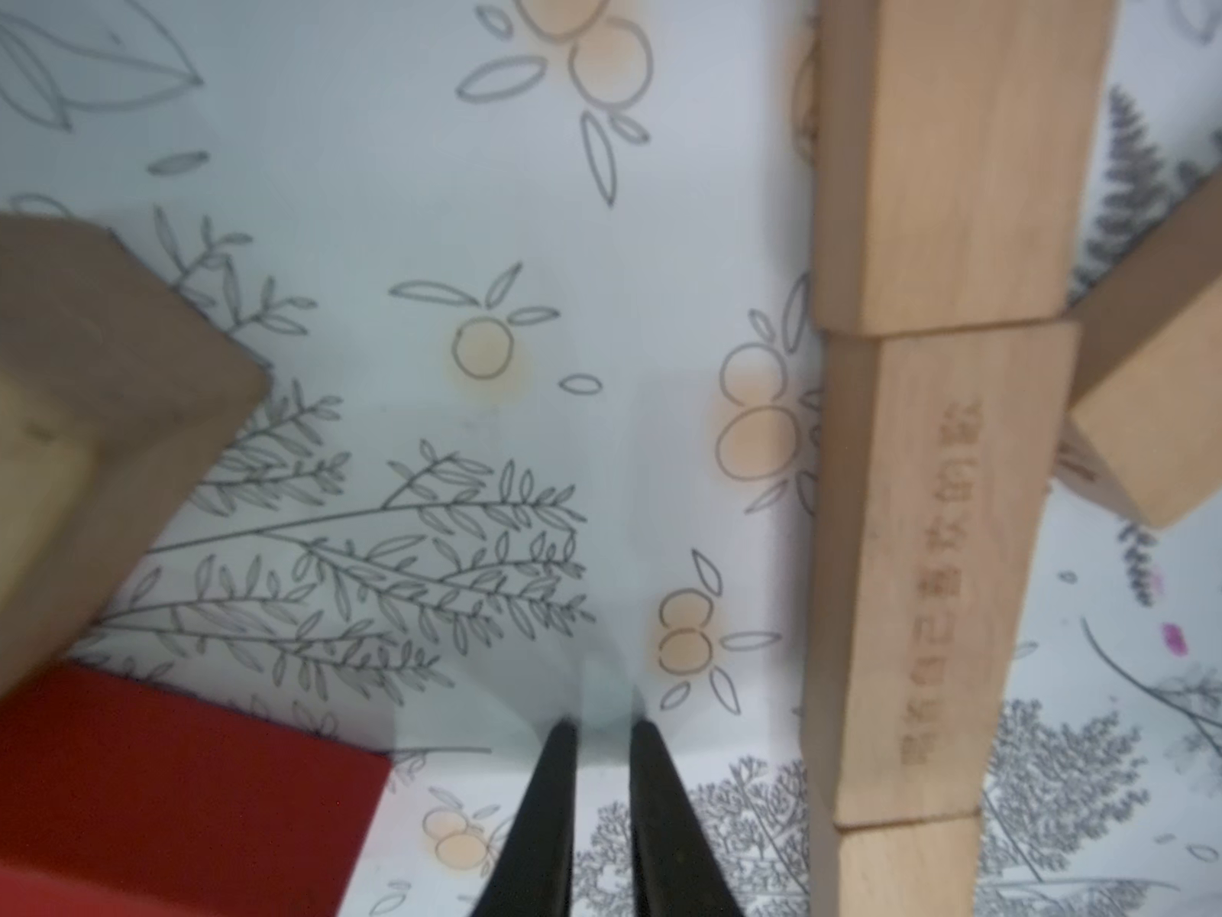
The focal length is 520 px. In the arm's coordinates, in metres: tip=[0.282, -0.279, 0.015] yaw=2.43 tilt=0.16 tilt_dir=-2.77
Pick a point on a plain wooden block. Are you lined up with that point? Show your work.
Plain wooden block: pixel (962, 87)
Spot straight below the gripper: (595, 745)
Offset right in the picture ≈ 0.036 m
Offset up in the picture ≈ 0.094 m
Picture right, in the arm's axes = (cos(yaw), sin(yaw)) = (cos(2.43), sin(2.43)) = (-0.757, 0.653)
Picture up, in the arm's axes = (-sin(yaw), cos(yaw)) = (-0.653, -0.757)
Move = offset right * picture right + offset up * picture up = 0.036 * (-0.757, 0.653) + 0.094 * (-0.653, -0.757) = (-0.089, -0.048) m
Goal = tip + move = (0.282, -0.279) + (-0.089, -0.048) = (0.193, -0.327) m
Length of the move = sqrt((-0.089)^2 + (-0.048)^2) = 0.101 m
Lined up (within 0.02 m)? 0.101 >= 0.02, so no
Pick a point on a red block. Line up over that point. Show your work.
Red block: pixel (117, 800)
Spot straight below the gripper: (595, 745)
Offset right in the picture ≈ -0.069 m
Offset up in the picture ≈ 0.012 m, ignoring height (the point only appears below the landing spot because of the viewpoint)
Picture right, in the arm's axes = (cos(yaw), sin(yaw)) = (cos(2.43), sin(2.43)) = (-0.757, 0.653)
Picture up, in the arm's axes = (-sin(yaw), cos(yaw)) = (-0.653, -0.757)
Move = offset right * picture right + offset up * picture up = -0.069 * (-0.757, 0.653) + 0.012 * (-0.653, -0.757) = (0.044, -0.054) m
Goal = tip + move = (0.282, -0.279) + (0.044, -0.054) = (0.326, -0.333) m
Length of the move = sqrt(0.044^2 + (-0.054)^2) = 0.070 m
Lined up before the move (within 0.02 m)? 0.070 >= 0.02, so no
